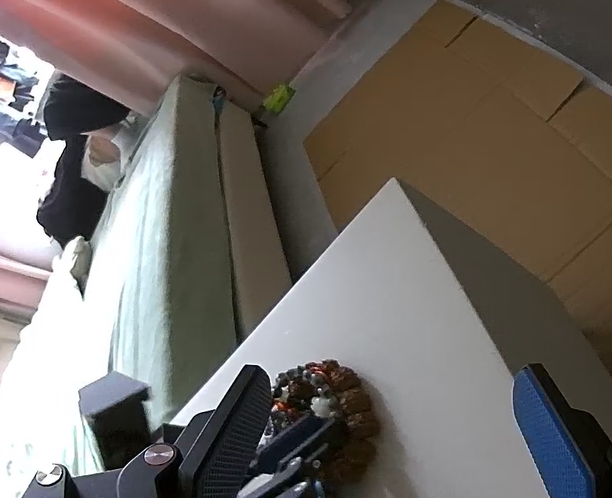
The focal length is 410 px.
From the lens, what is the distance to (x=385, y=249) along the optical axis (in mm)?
287

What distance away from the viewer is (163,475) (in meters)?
0.074

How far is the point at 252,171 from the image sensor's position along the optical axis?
126.2cm

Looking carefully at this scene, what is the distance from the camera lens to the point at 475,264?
285 mm

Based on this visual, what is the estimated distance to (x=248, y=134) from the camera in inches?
57.52

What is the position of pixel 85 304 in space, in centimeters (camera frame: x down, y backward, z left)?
(20.5, -147.9, 89.2)

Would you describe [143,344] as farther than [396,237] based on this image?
Yes

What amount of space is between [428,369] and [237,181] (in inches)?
39.22

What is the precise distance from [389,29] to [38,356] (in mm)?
1722

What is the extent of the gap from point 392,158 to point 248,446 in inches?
38.27

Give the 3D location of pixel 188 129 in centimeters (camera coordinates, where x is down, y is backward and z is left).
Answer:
(-35.6, -118.5, 36.5)

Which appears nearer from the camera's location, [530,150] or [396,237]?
[396,237]

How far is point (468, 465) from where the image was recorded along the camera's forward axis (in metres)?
0.184

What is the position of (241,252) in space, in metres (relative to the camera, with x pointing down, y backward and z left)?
(0.007, -0.924, 0.145)

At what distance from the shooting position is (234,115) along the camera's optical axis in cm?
150.2

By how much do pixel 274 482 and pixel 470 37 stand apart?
108.9cm

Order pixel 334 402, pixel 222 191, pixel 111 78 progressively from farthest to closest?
pixel 111 78, pixel 222 191, pixel 334 402

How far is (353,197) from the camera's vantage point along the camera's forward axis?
3.534ft

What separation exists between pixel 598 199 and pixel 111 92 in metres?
1.639

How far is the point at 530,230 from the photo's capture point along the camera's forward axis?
0.641 meters

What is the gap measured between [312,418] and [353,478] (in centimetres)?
4.9

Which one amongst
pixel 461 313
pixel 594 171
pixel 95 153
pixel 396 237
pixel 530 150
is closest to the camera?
pixel 461 313

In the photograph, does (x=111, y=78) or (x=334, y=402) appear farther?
(x=111, y=78)
